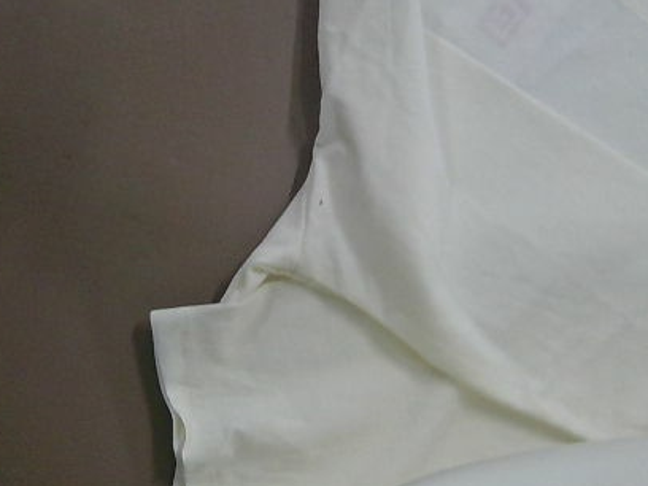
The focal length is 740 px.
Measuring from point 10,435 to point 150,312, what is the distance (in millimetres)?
79

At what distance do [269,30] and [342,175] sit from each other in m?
0.079

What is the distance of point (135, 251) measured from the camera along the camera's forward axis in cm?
33.7

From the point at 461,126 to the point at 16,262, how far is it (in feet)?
0.720

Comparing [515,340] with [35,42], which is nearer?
[35,42]

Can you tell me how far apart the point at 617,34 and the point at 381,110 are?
0.137 meters

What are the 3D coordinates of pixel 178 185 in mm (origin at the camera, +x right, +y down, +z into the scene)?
(-68, -27, 343)

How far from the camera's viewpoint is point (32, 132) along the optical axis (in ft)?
1.084

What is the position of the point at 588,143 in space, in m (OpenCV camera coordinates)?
(0.136, -0.051, 0.382)

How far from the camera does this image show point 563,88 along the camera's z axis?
0.381 meters

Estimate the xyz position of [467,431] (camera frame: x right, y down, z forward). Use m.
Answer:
(0.067, 0.088, 0.350)

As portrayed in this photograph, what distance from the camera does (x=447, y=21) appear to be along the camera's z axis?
37.0 centimetres

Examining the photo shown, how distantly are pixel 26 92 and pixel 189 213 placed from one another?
3.61 inches

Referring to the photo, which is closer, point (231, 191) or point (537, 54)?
point (231, 191)

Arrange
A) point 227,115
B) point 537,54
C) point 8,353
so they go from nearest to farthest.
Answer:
point 8,353 < point 227,115 < point 537,54

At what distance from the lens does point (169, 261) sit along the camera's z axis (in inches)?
13.38

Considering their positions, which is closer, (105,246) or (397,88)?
(105,246)

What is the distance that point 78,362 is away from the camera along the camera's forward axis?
328mm

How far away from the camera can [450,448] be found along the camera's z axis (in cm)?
34.7

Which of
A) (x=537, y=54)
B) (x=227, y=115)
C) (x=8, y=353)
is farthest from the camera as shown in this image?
(x=537, y=54)

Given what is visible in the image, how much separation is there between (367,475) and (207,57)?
21.0 centimetres

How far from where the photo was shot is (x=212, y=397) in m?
0.338

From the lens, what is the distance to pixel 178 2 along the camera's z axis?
0.349m
